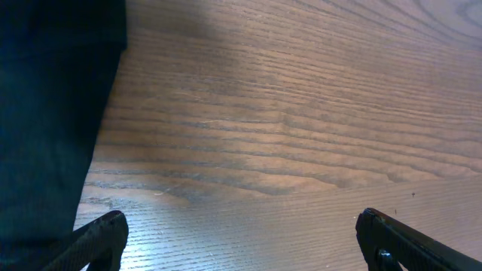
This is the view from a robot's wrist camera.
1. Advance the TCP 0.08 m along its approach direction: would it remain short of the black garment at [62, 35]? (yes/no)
Yes.
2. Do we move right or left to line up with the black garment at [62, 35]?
left
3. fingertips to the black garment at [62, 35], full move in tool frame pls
Left 0.126 m, up 0.061 m, forward 0.113 m.
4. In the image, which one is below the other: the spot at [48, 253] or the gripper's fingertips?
The spot at [48, 253].
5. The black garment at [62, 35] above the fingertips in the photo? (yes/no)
Yes.
